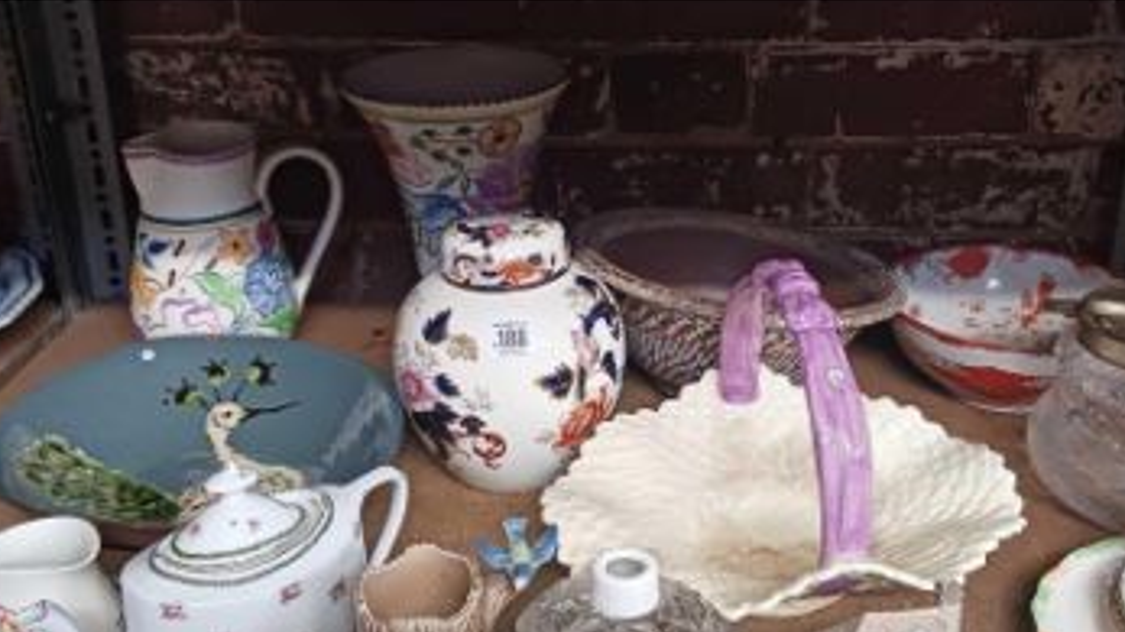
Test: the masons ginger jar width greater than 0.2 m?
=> Nope
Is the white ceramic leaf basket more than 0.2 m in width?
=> Yep
